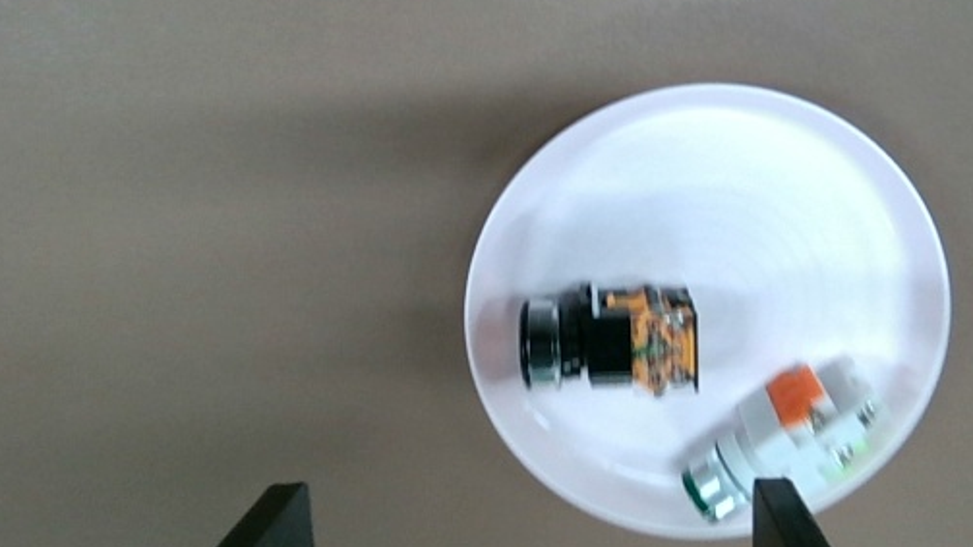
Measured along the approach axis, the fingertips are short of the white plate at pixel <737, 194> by 5.2 inches.
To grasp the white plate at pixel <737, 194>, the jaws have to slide right.
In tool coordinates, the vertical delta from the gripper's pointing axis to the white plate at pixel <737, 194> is 2.2 inches up.
